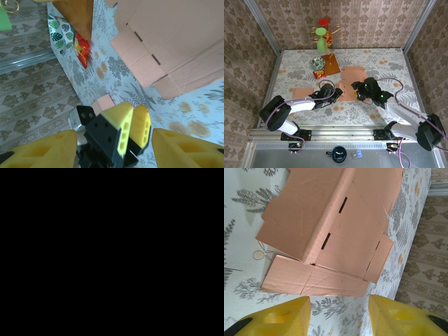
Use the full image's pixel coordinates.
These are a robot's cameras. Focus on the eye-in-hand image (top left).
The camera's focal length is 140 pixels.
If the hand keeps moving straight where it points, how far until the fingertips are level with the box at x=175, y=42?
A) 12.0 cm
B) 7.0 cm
A)
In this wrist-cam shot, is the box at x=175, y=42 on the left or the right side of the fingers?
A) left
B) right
B)
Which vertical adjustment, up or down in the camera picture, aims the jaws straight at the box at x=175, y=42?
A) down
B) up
B)
